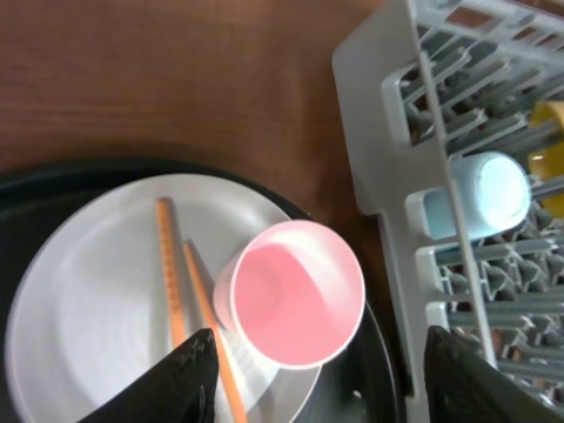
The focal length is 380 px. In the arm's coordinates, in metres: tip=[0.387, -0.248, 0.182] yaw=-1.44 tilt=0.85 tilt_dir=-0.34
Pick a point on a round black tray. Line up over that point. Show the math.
Round black tray: at (6, 213)
Going straight down, the gripper lands at: (195, 331)
Error right in the image ≈ -0.112 m
Error up in the image ≈ 0.065 m
Image right, in the arm's axes = (cos(yaw), sin(yaw)) = (cos(-1.44), sin(-1.44)) = (0.130, -0.991)
Image up, in the arm's axes = (-sin(yaw), cos(yaw)) = (0.991, 0.130)
Move = error right × image right + error up × image up = -0.112 × (0.130, -0.991) + 0.065 × (0.991, 0.130) = (0.050, 0.119) m
Target = tip + move = (0.387, -0.248) + (0.050, 0.119) = (0.437, -0.129) m
Length of the move = √(0.050² + 0.119²) = 0.129 m
Lined up before moving (within 0.02 m)? 0.129 ≥ 0.02, so no
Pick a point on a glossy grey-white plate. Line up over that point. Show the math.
Glossy grey-white plate: at (86, 340)
Going straight down, the gripper lands at: (195, 331)
Error right in the image ≈ -0.062 m
Error up in the image ≈ -0.005 m
Image right, in the arm's axes = (cos(yaw), sin(yaw)) = (cos(-1.44), sin(-1.44)) = (0.130, -0.991)
Image up, in the arm's axes = (-sin(yaw), cos(yaw)) = (0.991, 0.130)
Move = error right × image right + error up × image up = -0.062 × (0.130, -0.991) + (-0.005) × (0.991, 0.130) = (-0.013, 0.061) m
Target = tip + move = (0.387, -0.248) + (-0.013, 0.061) = (0.374, -0.187) m
Length of the move = √((-0.013)² + 0.061²) = 0.062 m
Lined up before moving (within 0.02 m)? 0.062 ≥ 0.02, so no
